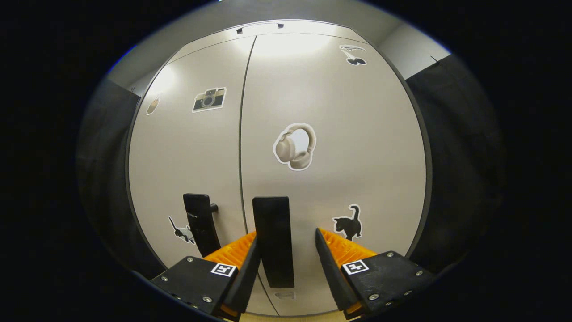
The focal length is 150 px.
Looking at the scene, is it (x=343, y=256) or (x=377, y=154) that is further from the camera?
(x=377, y=154)

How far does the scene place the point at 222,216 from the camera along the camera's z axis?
154 mm

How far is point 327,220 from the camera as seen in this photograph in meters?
0.147

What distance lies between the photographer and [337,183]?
0.151 metres

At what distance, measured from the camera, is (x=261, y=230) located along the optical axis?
115 millimetres

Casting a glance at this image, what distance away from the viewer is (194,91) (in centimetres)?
16.4

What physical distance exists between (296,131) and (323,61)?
6.08 inches

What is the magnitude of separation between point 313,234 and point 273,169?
9.7 centimetres

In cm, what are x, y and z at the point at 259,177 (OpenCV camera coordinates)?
(-3.0, 1.6, 15.6)

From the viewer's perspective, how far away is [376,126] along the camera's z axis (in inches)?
6.04

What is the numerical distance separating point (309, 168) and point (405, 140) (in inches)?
5.97

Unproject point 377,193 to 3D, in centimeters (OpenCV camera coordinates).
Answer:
(11.1, 4.1, 14.7)

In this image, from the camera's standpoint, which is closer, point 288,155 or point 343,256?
point 343,256

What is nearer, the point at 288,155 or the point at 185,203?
the point at 185,203

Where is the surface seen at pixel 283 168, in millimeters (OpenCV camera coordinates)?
(-4, 5, 156)

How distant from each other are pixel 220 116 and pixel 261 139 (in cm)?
6.9

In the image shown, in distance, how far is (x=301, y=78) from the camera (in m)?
0.166

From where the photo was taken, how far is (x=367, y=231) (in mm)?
143

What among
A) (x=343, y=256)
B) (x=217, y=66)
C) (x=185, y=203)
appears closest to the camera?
(x=343, y=256)

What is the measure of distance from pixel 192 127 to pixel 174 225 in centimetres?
16.6

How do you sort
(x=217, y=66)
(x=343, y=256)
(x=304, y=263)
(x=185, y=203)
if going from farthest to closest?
(x=217, y=66)
(x=304, y=263)
(x=185, y=203)
(x=343, y=256)

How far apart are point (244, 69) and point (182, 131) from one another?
0.476 ft

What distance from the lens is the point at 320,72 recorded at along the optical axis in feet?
0.543
